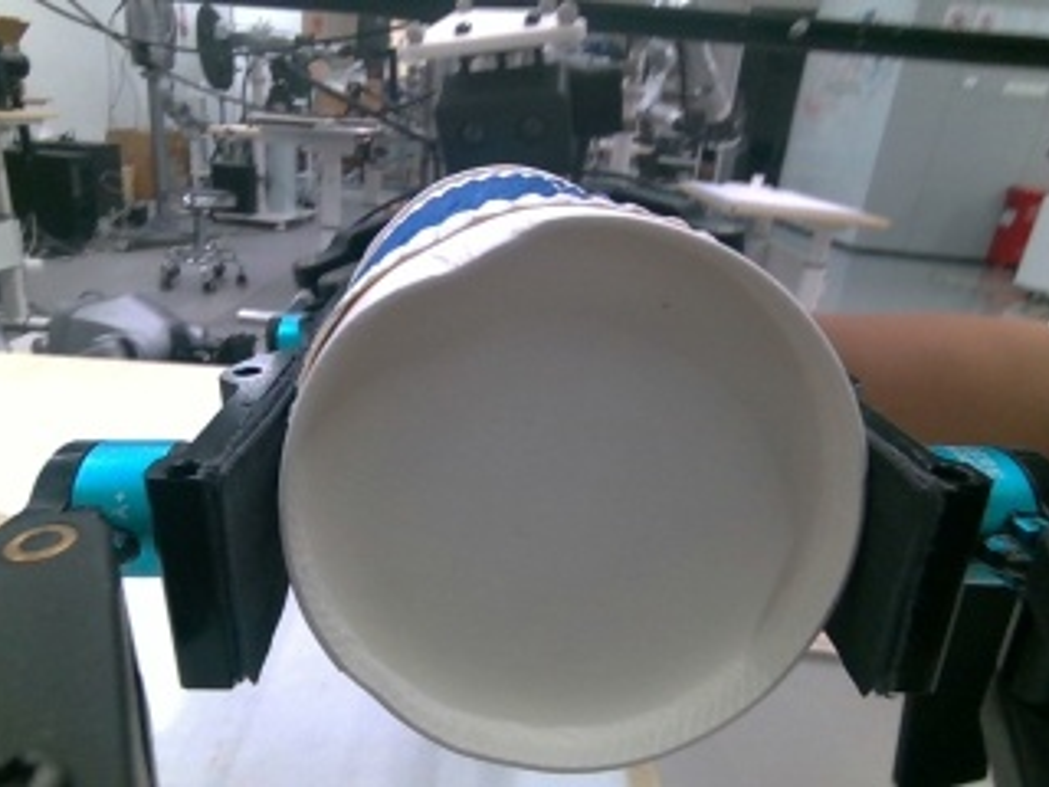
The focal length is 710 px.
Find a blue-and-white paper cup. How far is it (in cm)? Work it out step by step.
Location: (575, 457)
Edge pixels: (303, 386), (837, 588)
Size in the image = √((837 − 303)² + (588 − 386)²) = 571 px
Physical size ≈ 5.9 cm
Distance from the camera = focal length × physical size / size in the image = 710 × 5.9 / 571 = 7.3 cm
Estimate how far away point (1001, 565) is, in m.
0.071
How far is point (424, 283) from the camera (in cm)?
7.0
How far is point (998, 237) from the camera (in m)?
4.784
